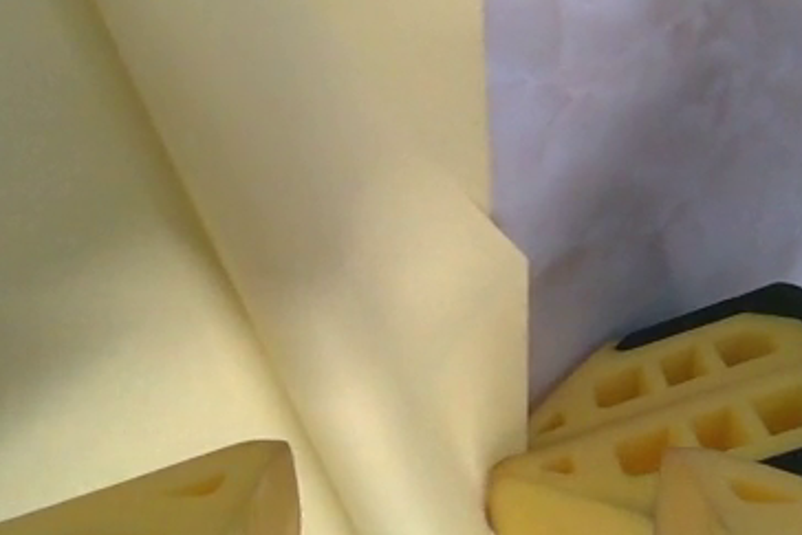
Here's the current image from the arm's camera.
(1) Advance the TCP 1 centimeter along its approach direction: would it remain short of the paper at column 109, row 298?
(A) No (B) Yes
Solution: (B) Yes
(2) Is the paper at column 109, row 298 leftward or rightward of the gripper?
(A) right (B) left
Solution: (B) left
